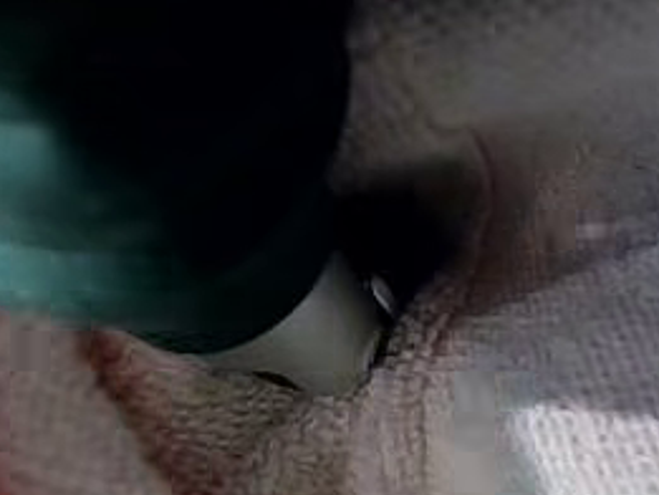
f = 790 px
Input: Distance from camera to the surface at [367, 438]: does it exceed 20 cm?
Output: Nope
